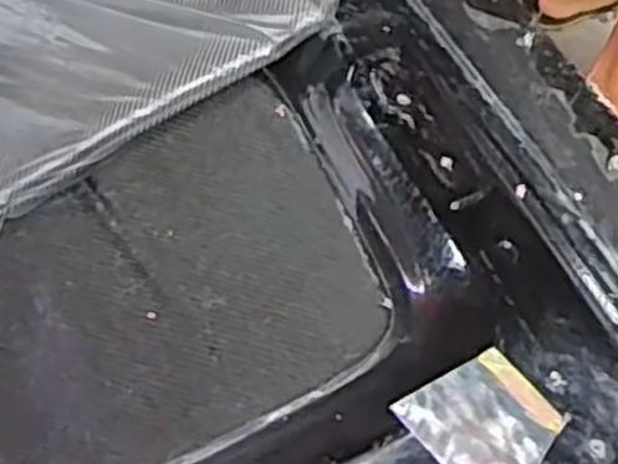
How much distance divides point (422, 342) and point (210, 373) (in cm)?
17.9

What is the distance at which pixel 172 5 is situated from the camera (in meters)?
0.802

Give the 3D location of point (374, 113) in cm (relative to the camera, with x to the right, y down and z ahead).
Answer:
(5.9, -10.6, 78.5)

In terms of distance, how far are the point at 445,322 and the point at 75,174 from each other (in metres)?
0.351

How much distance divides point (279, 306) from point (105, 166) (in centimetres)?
20.5

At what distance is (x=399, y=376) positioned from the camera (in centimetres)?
70.6

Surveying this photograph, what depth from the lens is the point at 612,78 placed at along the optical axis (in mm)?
1196

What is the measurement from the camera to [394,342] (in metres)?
0.734

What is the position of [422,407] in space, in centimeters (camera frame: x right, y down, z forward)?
(8.6, 13.5, 66.6)

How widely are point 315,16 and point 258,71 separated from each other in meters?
0.080

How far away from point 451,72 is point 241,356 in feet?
1.074

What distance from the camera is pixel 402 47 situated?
0.822 m

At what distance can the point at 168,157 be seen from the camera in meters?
0.805

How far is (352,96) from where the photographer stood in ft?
2.618

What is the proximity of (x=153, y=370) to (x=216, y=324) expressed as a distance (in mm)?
67

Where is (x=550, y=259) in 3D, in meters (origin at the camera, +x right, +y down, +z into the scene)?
(0.202, 0.024, 0.736)

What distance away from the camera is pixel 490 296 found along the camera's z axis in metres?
0.724

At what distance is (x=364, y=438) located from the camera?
65.9 centimetres
